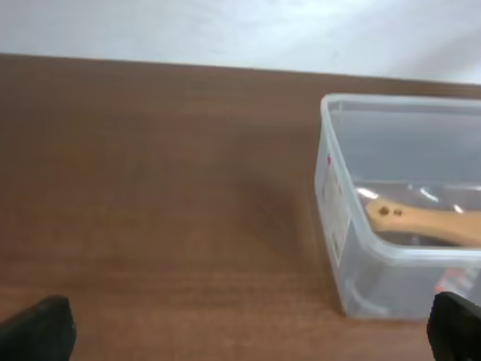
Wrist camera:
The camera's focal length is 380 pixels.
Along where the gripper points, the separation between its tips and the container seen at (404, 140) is 28.6 cm.
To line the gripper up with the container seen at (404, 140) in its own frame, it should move 15.0 cm right and 5.7 cm down.
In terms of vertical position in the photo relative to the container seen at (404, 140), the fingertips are further down.
